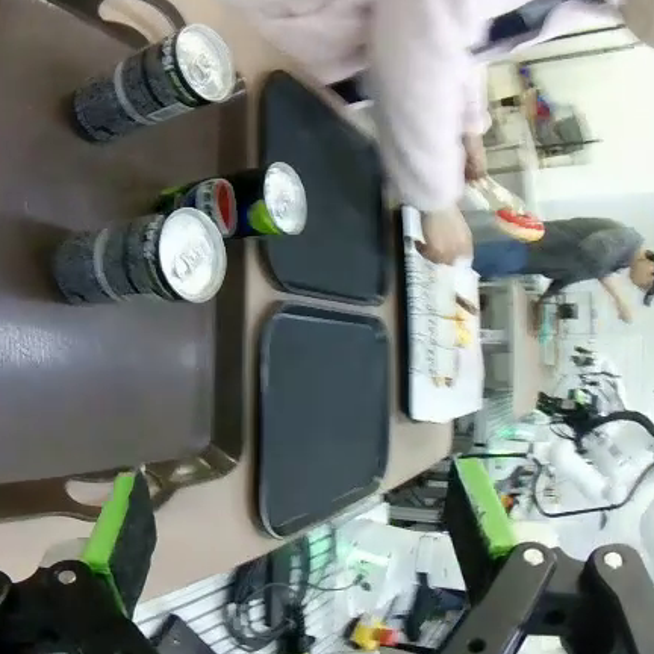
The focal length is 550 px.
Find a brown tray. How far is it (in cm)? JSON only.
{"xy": [62, 392], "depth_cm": 36.4}
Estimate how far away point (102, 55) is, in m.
0.40
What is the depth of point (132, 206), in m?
0.42
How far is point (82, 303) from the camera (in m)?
0.36
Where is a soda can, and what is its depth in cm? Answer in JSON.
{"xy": [270, 193], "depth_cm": 37.7}
